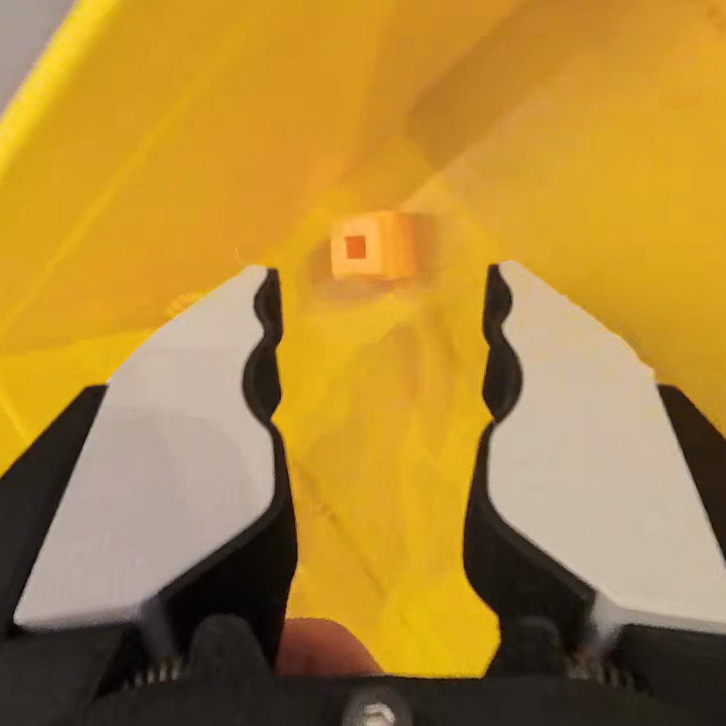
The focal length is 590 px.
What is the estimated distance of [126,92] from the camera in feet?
0.356

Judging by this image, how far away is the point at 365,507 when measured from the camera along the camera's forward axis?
0.209 metres

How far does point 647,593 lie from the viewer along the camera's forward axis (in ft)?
0.210

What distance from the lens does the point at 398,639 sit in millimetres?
213

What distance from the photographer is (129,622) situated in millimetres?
64

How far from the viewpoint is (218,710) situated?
0.053 meters

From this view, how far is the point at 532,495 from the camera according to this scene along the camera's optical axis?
0.074 m

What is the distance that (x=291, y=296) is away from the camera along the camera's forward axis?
20.5 cm

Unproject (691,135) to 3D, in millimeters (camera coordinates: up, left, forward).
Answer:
(60, -86, 145)

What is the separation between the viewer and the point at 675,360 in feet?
0.519
